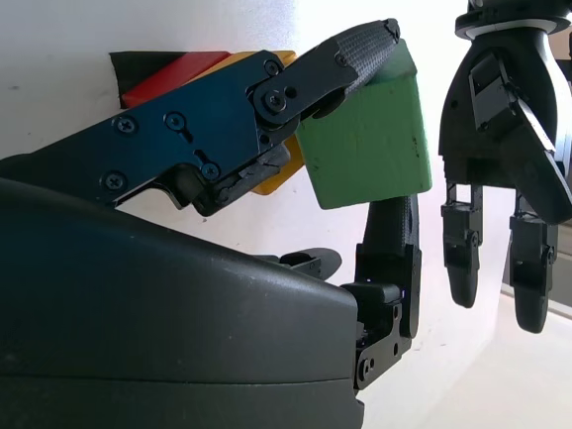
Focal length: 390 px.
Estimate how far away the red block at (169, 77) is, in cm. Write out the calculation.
Actual size ≈ 5.5 cm
Edge pixels: (127, 105), (212, 51)
Apparent size = sqrt((212 - 127)^2 + (105 - 51)^2) = 101 px
Distance from the camera = focal length * actual size / apparent size = 390 * 5.5 / 101 = 21.2 cm
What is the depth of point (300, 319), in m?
0.079
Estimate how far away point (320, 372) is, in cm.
8.4
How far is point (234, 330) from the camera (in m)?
0.067
